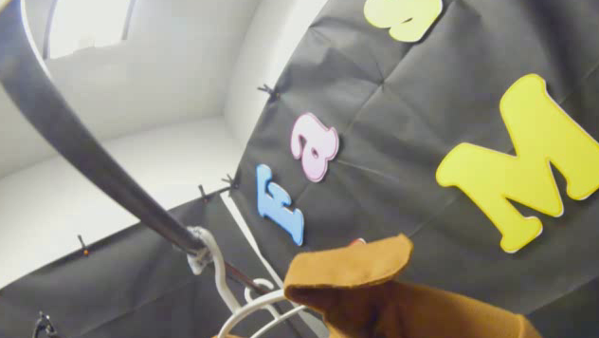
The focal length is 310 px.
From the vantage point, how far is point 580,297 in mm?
380

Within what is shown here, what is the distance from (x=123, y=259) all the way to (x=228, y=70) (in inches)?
71.79

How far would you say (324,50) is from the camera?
39.38 inches

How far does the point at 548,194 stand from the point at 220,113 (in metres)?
2.668

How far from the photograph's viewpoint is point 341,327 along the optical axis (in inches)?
4.52

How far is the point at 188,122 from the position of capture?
8.543 feet

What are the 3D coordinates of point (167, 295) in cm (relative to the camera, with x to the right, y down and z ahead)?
(-66.2, 62.5, 122.8)

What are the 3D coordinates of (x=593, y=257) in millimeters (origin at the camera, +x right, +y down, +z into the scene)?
(587, 182, 372)

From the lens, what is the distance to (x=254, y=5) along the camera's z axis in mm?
2003

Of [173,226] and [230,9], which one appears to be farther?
[230,9]

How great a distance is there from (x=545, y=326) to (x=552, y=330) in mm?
24

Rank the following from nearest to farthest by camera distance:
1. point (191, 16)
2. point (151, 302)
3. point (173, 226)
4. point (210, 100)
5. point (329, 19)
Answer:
point (173, 226) < point (329, 19) < point (151, 302) < point (191, 16) < point (210, 100)

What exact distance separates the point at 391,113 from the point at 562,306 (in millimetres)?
714

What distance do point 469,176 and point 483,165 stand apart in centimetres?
4.6

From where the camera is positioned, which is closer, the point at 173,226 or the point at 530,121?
the point at 173,226

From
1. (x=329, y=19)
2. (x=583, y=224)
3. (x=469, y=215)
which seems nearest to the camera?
(x=583, y=224)

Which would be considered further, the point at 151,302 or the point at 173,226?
the point at 151,302

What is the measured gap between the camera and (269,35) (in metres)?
1.857

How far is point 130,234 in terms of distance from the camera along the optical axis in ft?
4.652

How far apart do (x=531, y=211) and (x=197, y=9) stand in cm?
234.4

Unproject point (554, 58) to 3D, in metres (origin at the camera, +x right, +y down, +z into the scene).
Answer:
(0.490, -0.294, 0.423)

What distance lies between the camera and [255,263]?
130.1 cm

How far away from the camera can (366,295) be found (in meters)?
0.127
